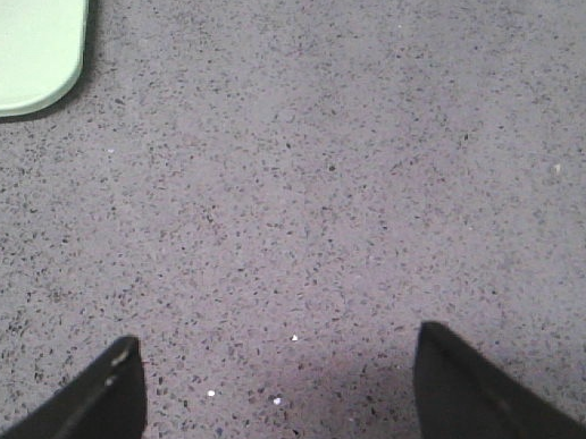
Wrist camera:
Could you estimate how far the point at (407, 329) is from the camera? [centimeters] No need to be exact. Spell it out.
Twenty-five centimetres.

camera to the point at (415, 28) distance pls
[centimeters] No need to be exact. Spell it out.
Thirty-four centimetres.

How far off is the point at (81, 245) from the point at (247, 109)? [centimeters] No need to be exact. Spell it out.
Eleven centimetres.

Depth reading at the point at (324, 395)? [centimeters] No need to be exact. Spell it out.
Twenty-three centimetres.

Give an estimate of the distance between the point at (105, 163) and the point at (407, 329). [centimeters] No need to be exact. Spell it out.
Seventeen centimetres.

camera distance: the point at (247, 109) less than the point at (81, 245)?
No.

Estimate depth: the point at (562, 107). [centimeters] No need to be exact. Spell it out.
Thirty-one centimetres.

